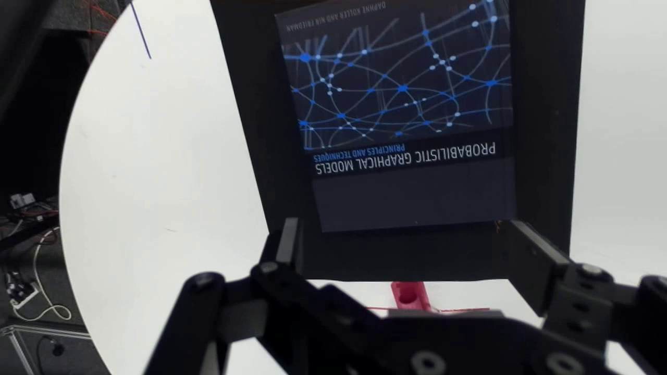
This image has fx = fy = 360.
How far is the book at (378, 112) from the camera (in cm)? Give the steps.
Physical span ≈ 21.1 cm
Endpoints: (297, 117), (511, 105)
Span in the image = sqrt((511 - 297)^2 + (117 - 105)^2) = 214 px
Distance = focal length * physical span / span in the image = 360 * 21.1 / 214 = 35.5 cm
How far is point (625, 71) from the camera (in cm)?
34.5
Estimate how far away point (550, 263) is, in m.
0.12
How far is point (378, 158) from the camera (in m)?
0.38
